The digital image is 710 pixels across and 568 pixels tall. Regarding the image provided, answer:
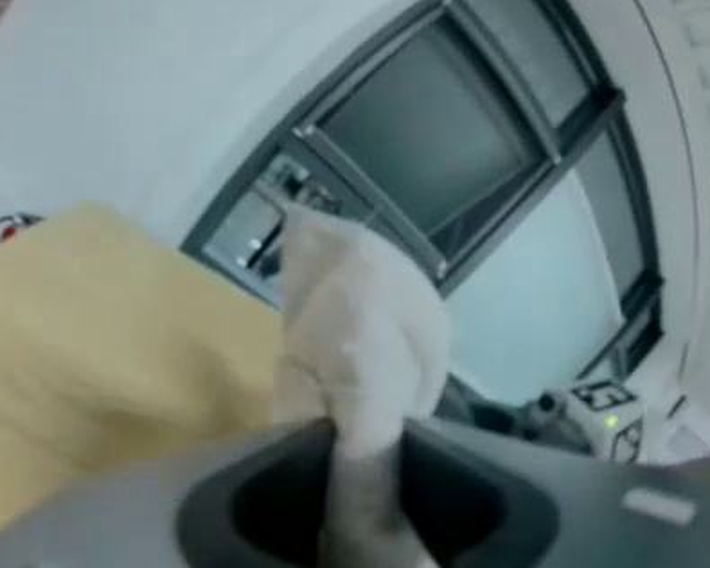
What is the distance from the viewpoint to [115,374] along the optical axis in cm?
21.6

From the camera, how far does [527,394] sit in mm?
1683

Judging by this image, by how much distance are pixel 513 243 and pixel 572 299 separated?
708mm

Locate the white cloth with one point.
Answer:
(355, 340)

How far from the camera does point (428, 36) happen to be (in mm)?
875

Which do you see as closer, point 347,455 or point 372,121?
point 347,455

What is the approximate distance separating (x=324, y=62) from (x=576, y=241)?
5.083 feet

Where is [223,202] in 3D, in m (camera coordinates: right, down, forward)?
(-0.460, -0.287, 0.879)

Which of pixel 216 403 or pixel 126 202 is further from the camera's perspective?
pixel 126 202

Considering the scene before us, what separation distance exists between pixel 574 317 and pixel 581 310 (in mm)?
75

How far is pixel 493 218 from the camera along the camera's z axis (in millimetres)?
1089

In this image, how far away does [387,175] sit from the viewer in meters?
1.238

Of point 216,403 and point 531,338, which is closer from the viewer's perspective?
point 216,403

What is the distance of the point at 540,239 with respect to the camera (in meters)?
1.230

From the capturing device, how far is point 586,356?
170.7cm

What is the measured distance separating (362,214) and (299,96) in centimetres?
46.5

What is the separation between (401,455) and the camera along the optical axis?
96mm

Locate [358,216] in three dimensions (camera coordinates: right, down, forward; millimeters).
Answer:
(13, -255, 1002)
